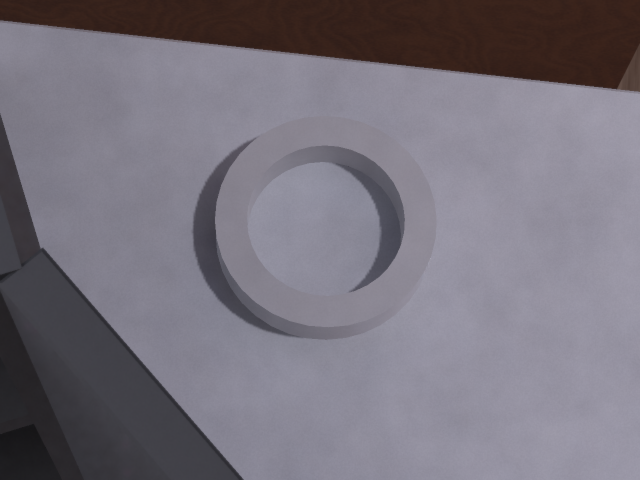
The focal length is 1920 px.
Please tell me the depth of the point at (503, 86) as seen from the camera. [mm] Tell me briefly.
Estimated at 973 millimetres.
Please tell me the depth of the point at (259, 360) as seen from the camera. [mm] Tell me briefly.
Estimated at 926 millimetres.
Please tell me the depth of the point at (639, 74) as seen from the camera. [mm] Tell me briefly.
Estimated at 1920 millimetres.
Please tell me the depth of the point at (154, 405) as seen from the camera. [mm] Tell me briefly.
Estimated at 452 millimetres.
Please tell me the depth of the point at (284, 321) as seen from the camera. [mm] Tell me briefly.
Estimated at 912 millimetres.
